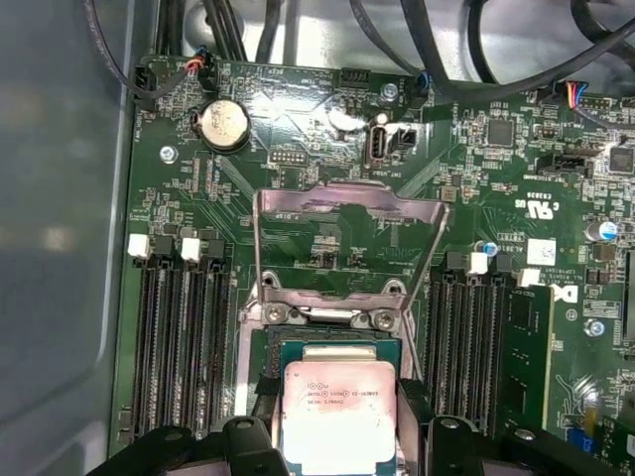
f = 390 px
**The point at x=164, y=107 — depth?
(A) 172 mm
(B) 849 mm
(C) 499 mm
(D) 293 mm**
A

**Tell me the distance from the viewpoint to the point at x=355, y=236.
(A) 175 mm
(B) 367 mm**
A

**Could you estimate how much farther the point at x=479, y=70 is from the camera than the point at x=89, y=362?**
31 mm

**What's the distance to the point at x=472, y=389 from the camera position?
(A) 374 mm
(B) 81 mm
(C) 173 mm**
C

